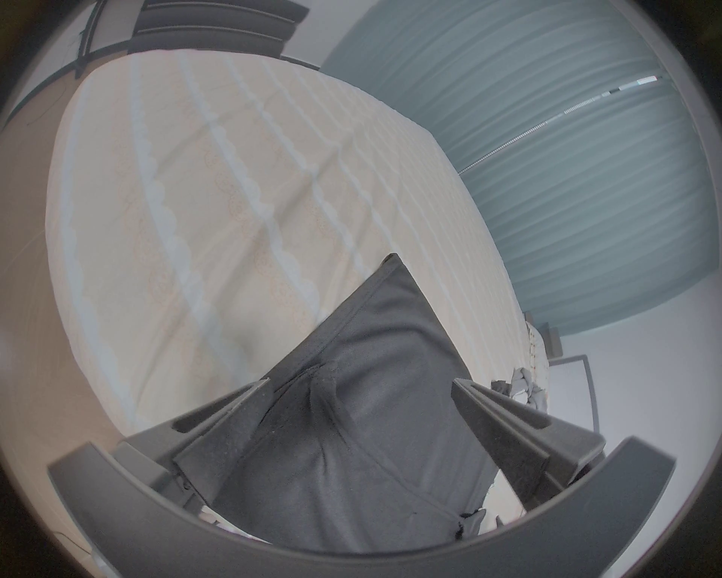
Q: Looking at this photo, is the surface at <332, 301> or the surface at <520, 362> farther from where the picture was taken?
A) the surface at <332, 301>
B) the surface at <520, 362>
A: B
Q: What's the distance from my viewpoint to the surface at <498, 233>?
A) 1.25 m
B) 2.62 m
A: A
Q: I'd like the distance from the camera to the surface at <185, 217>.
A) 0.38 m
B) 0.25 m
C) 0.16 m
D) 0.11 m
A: D
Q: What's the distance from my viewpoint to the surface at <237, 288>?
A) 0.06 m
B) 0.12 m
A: B
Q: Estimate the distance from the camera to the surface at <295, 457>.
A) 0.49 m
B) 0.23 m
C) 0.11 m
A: C
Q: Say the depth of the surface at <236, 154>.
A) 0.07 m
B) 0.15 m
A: B
